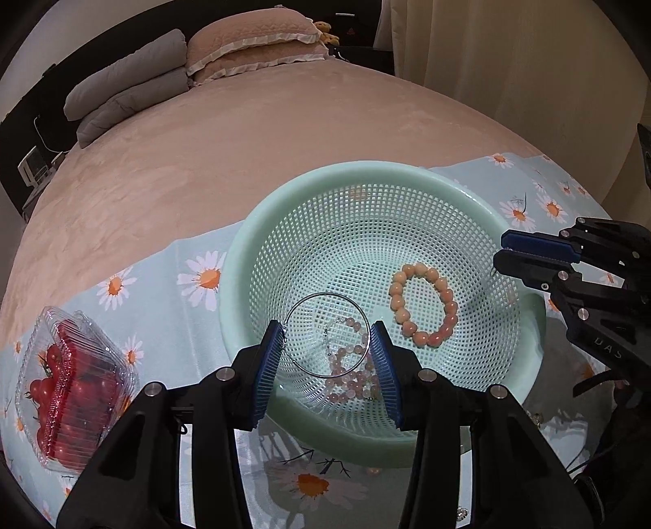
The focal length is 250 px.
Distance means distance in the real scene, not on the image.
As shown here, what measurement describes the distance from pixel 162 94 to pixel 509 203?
1.249 metres

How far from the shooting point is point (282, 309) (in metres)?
0.191

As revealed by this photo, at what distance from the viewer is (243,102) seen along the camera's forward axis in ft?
1.703

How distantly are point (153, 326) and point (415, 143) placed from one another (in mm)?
437

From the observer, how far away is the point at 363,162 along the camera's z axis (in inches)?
7.49

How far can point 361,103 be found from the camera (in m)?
0.476

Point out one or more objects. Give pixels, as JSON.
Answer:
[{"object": "mint green mesh basket", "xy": [244, 261]}, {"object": "thin silver bangle", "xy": [326, 297]}, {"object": "pale pink bead bracelet", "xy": [350, 379]}, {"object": "orange bead bracelet", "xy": [423, 303]}]

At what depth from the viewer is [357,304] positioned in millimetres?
202

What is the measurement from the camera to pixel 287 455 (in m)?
0.135

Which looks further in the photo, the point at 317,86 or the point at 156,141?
the point at 317,86

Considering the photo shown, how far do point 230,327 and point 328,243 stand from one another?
0.431 ft

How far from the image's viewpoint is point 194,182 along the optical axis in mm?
305

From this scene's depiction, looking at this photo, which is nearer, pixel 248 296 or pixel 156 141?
pixel 248 296

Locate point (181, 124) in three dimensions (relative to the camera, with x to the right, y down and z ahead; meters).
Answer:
(-0.353, -0.344, 0.470)

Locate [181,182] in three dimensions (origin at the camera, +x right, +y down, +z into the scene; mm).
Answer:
(-208, -120, 308)

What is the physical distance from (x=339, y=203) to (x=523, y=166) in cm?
40.1

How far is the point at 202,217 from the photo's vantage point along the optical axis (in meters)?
0.260

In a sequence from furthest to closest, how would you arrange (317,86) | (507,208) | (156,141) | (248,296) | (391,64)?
(391,64) > (317,86) > (156,141) > (507,208) > (248,296)
